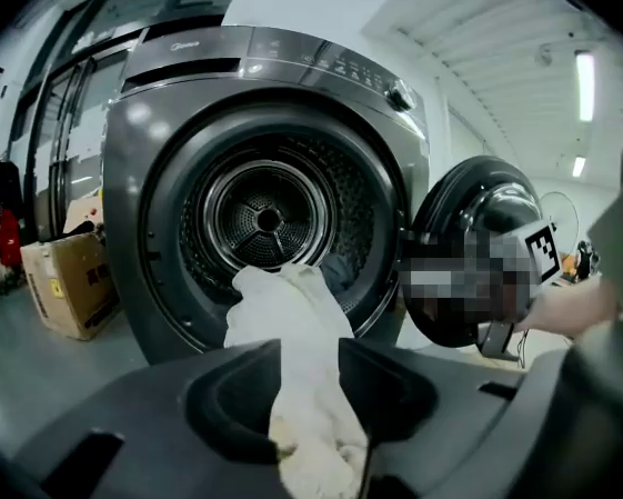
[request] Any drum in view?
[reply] Yep
